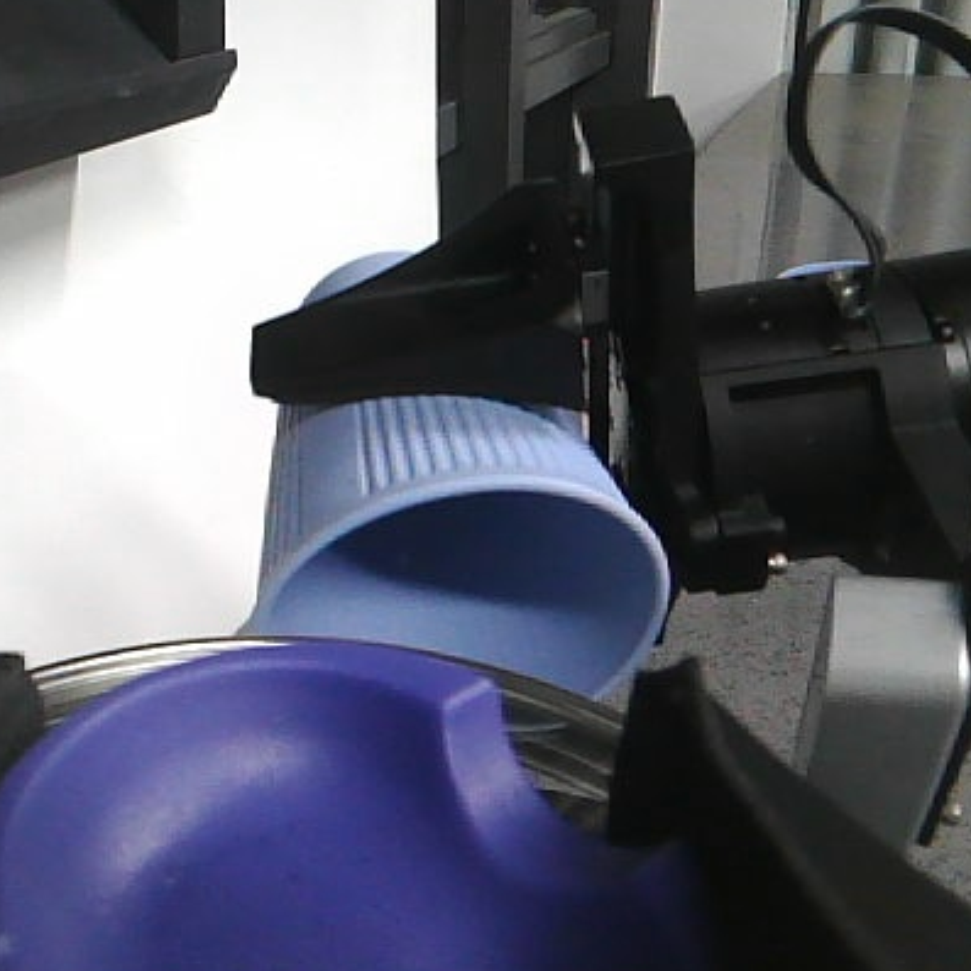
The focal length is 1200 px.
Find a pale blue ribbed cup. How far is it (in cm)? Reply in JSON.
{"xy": [453, 527], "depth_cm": 28.0}
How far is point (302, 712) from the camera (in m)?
0.109
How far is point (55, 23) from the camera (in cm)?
38.0
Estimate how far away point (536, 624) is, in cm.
26.8
